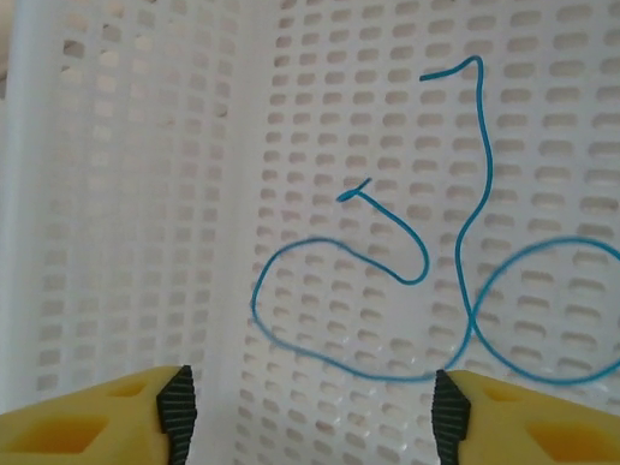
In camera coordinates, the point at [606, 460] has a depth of 65 millimeters.
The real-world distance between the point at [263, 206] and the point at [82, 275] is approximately 89 millimeters.
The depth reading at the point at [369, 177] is 205 millimeters.
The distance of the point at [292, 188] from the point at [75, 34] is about 111 millimeters.
